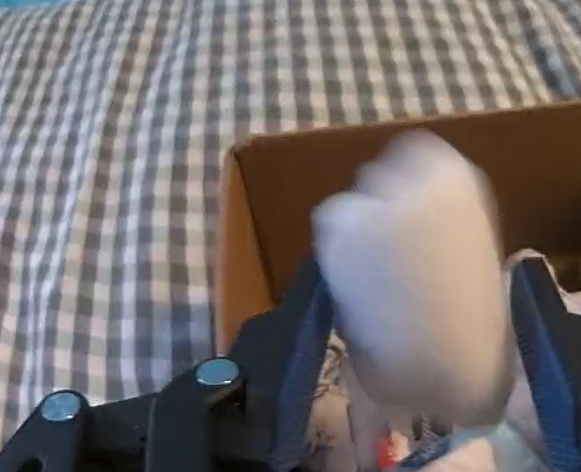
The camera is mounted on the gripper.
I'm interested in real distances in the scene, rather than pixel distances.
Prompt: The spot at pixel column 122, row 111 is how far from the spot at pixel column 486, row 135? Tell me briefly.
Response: About 0.237 m.

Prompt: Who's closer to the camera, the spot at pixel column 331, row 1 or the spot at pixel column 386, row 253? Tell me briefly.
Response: Going with the spot at pixel column 386, row 253.

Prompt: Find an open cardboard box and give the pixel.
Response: column 249, row 196

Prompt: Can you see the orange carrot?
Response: no

